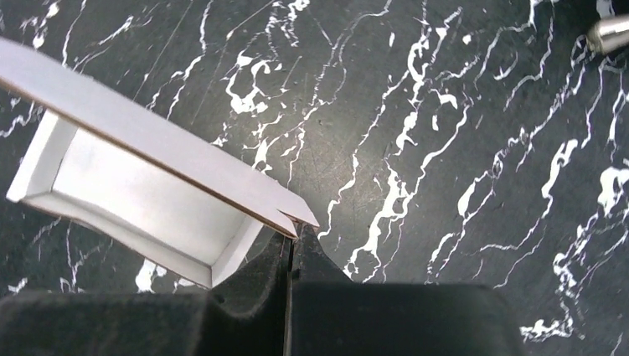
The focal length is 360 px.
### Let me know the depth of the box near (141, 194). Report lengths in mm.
242

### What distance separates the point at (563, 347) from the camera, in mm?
298

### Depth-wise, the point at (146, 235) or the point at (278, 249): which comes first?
point at (278, 249)

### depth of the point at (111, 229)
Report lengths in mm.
237

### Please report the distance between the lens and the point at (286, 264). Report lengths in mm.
99

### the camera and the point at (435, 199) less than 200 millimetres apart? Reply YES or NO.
NO

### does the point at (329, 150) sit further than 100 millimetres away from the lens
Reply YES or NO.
YES

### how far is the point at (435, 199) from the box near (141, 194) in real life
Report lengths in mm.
211

